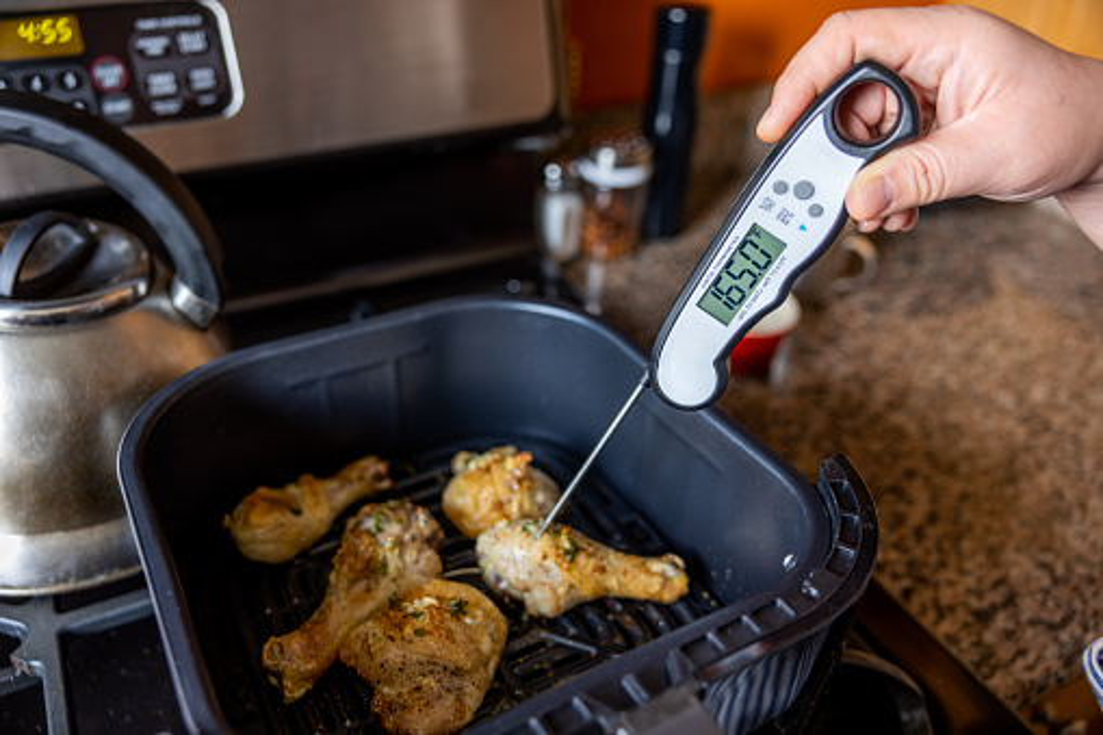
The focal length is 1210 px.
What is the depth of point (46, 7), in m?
0.627
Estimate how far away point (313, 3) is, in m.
0.691
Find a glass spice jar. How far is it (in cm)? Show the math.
Position in the image: (614, 191)
Opposite edges: (605, 259), (623, 131)
Size in pixels = √((623 - 605)² + (259 - 131)²) = 129 px
True size ≈ 9.5 cm
Depth = focal length × true size / size in pixels = 1210 × 9.5 / 129 = 89.1 cm
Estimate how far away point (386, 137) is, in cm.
74.9
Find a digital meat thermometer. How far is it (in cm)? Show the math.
Position in the image: (761, 248)
Opposite edges: (540, 530), (891, 74)
Size in pixels = √((891 - 540)² + (530 - 74)²) = 575 px
True size ≈ 24.0 cm
Depth = focal length × true size / size in pixels = 1210 × 24.0 / 575 = 50.5 cm
